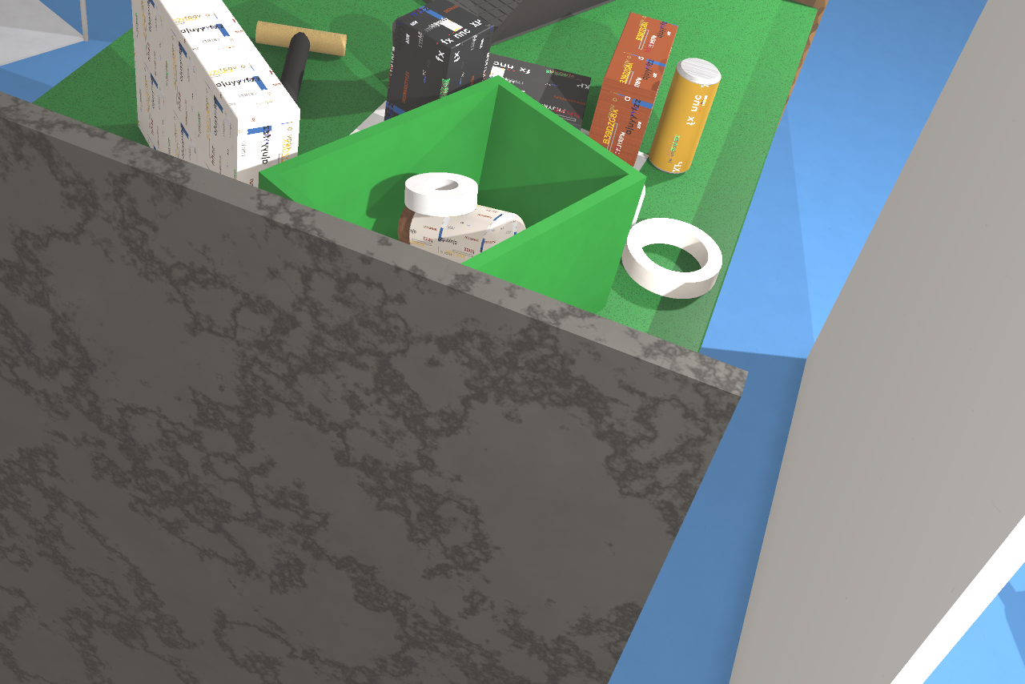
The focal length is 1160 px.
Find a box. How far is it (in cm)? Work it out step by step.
Location: (632, 86)
Edge pixels: (604, 79), (656, 96)
Apparent span = sqrt((656 - 604)^2 + (96 - 79)^2) = 55 px
Actual span ≈ 6.3 cm
Depth = focal length * actual span / apparent span = 1160 * 6.3 / 55 = 132.9 cm
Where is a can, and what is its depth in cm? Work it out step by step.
Location: (684, 115)
Edge pixels: (665, 171), (702, 59)
Apparent span = sqrt((702 - 665)^2 + (171 - 59)^2) = 118 px
Actual span ≈ 13.9 cm
Depth = focal length * actual span / apparent span = 1160 * 13.9 / 118 = 136.6 cm
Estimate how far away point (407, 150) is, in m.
1.127
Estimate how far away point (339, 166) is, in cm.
106.4
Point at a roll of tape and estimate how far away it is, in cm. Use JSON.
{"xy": [665, 277], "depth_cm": 123.7}
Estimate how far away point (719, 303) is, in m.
2.340
